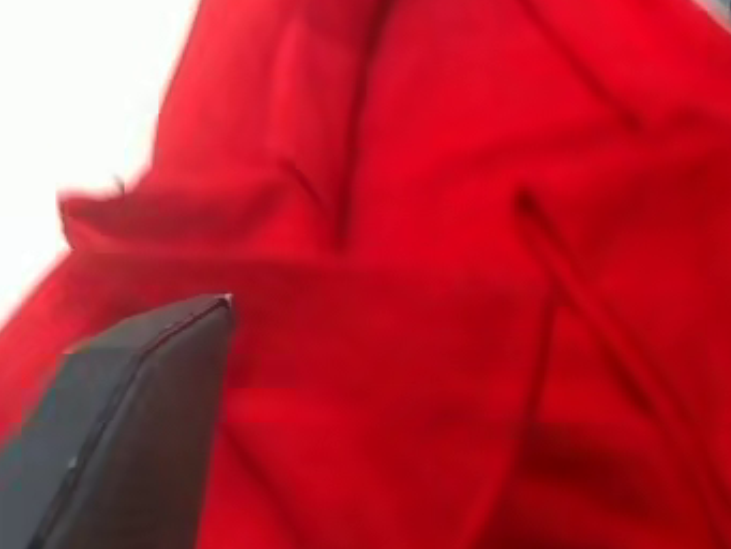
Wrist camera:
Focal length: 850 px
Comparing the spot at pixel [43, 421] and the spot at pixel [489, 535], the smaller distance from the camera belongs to the spot at pixel [43, 421].
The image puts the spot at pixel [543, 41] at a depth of 10.6 inches.
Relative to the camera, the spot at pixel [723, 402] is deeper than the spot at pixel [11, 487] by 3.2 inches.
